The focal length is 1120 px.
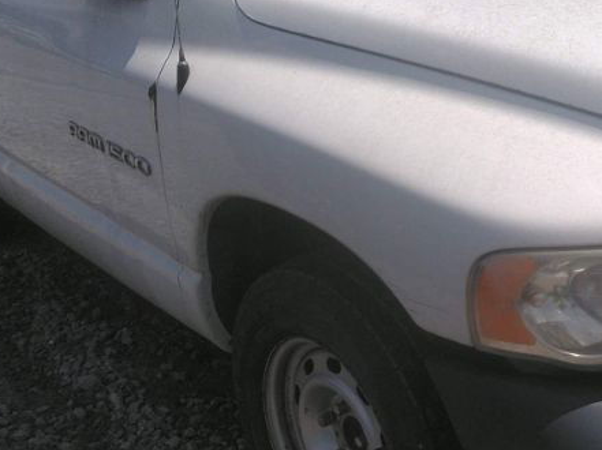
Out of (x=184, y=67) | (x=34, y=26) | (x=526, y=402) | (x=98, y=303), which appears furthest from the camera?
(x=98, y=303)

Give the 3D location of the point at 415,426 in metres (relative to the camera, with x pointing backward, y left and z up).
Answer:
(-2.10, -0.22, -0.38)

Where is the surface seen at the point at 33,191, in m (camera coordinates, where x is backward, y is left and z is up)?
(-3.62, 0.81, 0.11)

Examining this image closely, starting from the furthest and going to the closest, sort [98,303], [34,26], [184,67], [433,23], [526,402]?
[98,303] → [34,26] → [184,67] → [433,23] → [526,402]

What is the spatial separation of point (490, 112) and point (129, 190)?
1238 mm

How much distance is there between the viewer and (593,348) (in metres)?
1.83

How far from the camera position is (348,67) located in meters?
2.30

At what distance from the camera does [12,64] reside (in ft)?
11.5

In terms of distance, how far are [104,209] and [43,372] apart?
96 centimetres

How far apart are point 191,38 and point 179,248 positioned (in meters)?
0.52

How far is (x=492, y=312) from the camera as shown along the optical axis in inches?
73.9

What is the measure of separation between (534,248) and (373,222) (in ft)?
1.14

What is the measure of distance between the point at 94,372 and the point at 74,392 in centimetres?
12

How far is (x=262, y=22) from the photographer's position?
2.49m

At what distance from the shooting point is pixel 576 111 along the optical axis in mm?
1969

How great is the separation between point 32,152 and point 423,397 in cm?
190

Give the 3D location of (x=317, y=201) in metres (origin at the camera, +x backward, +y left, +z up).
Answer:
(-2.19, -0.03, 0.05)

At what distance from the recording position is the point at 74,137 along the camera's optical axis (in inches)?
128

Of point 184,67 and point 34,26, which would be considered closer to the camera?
point 184,67

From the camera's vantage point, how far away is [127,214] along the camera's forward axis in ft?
10.0

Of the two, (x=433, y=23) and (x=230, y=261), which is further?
(x=230, y=261)

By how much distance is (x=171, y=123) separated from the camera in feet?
8.73

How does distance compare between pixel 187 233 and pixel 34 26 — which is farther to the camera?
pixel 34 26
